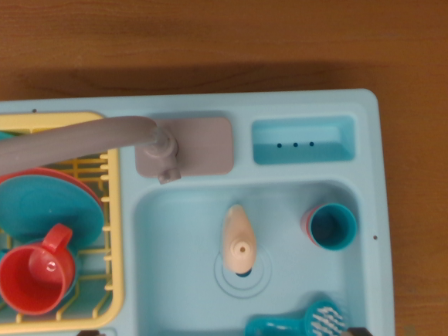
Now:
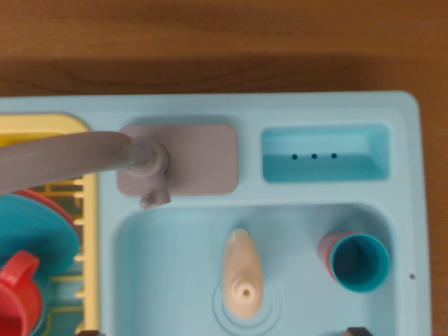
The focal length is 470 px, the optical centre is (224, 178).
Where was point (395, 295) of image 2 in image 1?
[362, 253]
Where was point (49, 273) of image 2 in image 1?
[77, 246]
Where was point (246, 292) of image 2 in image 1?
[242, 249]
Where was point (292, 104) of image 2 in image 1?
[275, 101]
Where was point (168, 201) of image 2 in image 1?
[179, 177]
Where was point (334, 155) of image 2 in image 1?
[311, 143]
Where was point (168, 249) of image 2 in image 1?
[175, 225]
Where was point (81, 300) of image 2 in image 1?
[105, 268]
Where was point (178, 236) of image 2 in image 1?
[184, 214]
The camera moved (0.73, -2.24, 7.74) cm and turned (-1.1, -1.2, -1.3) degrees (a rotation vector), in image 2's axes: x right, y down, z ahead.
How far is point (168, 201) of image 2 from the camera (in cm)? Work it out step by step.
Match in image 1: (179, 177)
Lens distortion: small
With the camera's turn undone = (179, 177) rotated by (1.1, 1.2, 1.3) degrees = (189, 167)
Disparity in y = 167 - 201 = -34 px
Pixels from centre = 167 - 178 = -11 px
Depth = (focal length * move down - pixels from centre * move ahead) / disparity = (470 * (-2.24) - (-11) * 7.74) / (-34) = (-1052.8 - (-85.14)) / (-34) = -967.66 / (-34) = 28.5 cm
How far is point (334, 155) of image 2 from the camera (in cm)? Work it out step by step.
Match in image 1: (311, 143)
Lens distortion: small
With the camera's turn undone = (311, 143) rotated by (1.1, 1.2, 1.3) degrees = (322, 136)
Disparity in y = 136 - 155 = -19 px
Pixels from centre = 136 - 178 = -42 px
Depth = (focal length * move down - pixels from centre * move ahead) / disparity = (470 * (-2.24) - (-42) * 7.74) / (-19) = (-1052.8 - (-325.08)) / (-19) = -727.72 / (-19) = 38.3 cm
